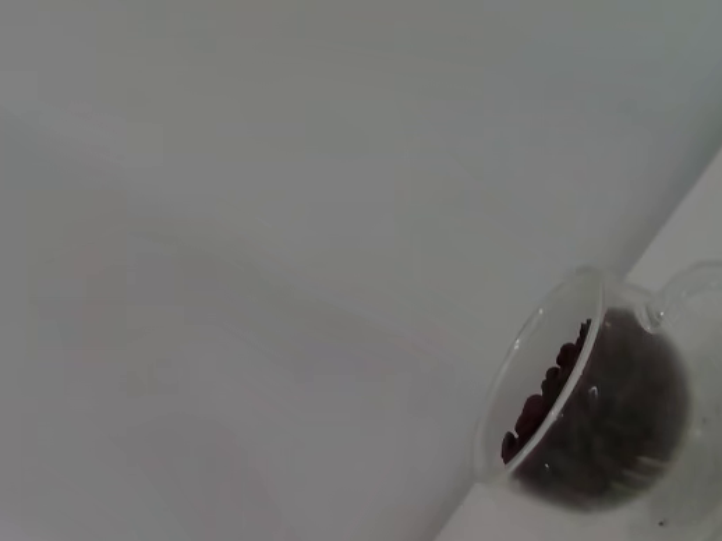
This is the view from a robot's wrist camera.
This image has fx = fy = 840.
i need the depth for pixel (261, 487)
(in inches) 22.3 inches
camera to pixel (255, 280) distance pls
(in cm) 51.2 centimetres
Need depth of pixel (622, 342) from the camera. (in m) 0.269 metres
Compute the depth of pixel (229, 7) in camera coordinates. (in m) 0.453 metres
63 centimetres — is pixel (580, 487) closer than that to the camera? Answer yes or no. yes
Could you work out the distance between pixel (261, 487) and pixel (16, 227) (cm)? 22.3 centimetres
